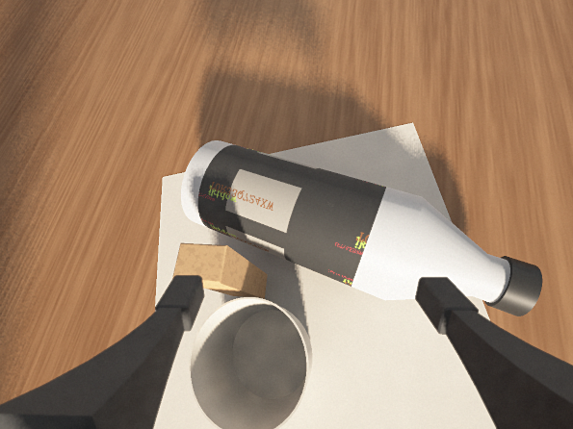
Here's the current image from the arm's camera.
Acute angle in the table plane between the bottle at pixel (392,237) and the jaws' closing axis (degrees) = 24
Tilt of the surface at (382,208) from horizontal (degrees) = 14
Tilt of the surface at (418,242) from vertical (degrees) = 63
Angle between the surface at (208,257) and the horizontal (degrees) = 0
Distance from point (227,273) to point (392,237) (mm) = 88
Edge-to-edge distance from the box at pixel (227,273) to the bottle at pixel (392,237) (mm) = 12
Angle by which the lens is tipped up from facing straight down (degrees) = 23
